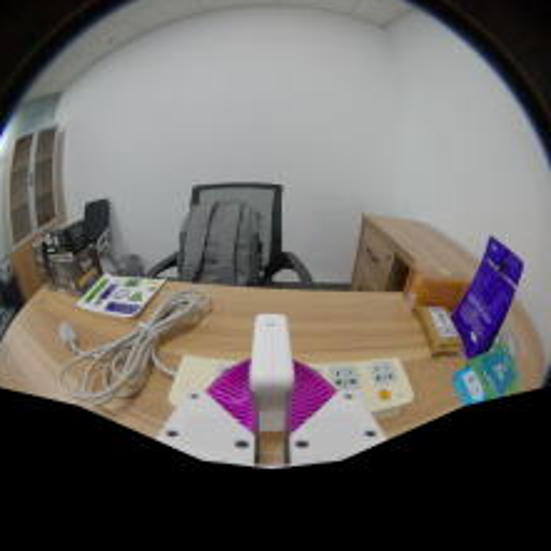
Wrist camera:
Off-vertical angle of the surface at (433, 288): 5°
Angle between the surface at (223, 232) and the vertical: 37°
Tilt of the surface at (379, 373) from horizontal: 1°
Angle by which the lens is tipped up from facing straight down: 61°
